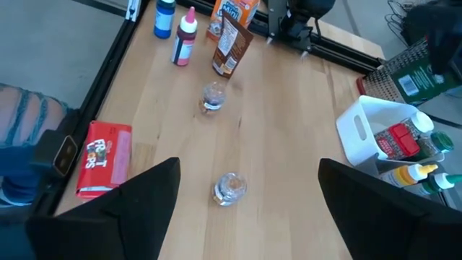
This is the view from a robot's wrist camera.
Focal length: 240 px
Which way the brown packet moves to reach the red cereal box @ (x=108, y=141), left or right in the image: left.
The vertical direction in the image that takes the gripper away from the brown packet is down.
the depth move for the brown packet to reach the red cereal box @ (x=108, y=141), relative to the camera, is closer
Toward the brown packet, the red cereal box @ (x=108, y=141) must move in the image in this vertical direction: up.
